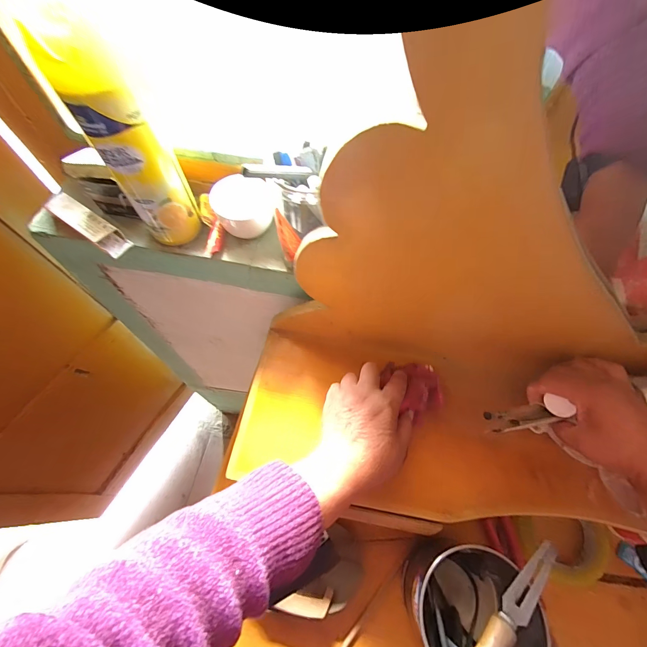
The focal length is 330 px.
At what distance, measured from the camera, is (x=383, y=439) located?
12.52 inches

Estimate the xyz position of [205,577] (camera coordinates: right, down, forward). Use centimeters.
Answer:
(-7.3, 15.7, 20.9)

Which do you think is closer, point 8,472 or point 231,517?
point 231,517

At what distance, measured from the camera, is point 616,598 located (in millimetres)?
400

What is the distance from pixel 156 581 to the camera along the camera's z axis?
197 mm

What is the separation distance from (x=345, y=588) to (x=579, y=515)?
280mm

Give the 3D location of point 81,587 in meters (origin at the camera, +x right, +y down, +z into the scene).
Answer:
(-0.144, 0.157, 0.203)

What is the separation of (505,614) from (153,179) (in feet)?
1.71

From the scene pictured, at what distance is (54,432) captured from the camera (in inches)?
29.17

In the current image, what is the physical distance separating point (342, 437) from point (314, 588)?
0.726 ft

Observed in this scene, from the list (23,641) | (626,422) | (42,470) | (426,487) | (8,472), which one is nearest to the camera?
(23,641)

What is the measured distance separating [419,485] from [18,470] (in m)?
0.83

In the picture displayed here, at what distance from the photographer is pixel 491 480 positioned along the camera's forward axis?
372mm

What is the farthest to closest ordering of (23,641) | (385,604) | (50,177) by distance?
(50,177) → (385,604) → (23,641)

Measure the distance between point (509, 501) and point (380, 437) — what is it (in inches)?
6.91

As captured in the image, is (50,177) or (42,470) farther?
(42,470)

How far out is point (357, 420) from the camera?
0.33 metres

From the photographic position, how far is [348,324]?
1.365 ft

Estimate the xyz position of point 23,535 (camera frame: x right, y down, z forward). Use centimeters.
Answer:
(-87.9, 62.0, 100.2)

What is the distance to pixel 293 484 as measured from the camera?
270mm

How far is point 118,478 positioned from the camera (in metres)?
0.98

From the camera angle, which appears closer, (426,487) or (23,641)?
(23,641)

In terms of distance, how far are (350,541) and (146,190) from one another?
1.550 ft
